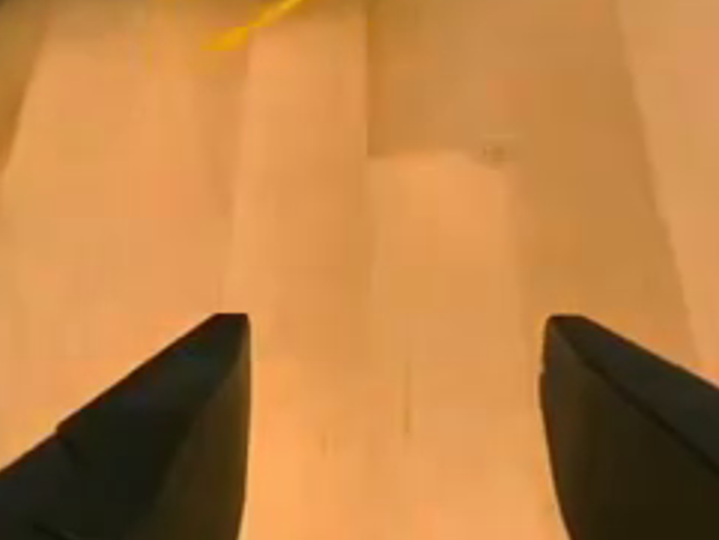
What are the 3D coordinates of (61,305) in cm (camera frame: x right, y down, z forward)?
(-10.2, 1.2, 32.5)

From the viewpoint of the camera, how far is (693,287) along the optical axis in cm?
29.6

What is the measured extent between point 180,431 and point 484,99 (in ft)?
0.95

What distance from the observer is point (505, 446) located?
0.28 meters

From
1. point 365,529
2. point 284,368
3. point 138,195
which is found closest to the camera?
point 365,529

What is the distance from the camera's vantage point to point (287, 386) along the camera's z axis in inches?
11.69

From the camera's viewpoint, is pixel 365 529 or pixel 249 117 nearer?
pixel 365 529

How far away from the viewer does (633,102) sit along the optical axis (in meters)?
0.34

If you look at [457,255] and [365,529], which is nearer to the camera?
[365,529]

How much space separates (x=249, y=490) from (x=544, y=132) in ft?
0.51

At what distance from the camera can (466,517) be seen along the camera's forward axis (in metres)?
0.27

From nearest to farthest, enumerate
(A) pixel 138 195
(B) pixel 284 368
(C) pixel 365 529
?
(C) pixel 365 529 → (B) pixel 284 368 → (A) pixel 138 195

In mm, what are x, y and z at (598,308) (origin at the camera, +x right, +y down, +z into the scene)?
(71, 11, 297)

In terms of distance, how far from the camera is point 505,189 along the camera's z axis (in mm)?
325

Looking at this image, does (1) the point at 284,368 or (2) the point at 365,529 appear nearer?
(2) the point at 365,529

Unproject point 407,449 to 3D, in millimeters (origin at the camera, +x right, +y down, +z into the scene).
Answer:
(13, 50, 281)

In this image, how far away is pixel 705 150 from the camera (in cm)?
32.2

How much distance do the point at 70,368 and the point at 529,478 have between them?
0.15 metres

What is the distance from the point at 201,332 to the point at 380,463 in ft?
0.61

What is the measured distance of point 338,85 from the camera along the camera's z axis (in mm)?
363

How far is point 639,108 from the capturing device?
13.22 inches

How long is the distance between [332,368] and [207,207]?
0.08 m

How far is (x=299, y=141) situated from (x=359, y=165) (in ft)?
0.09
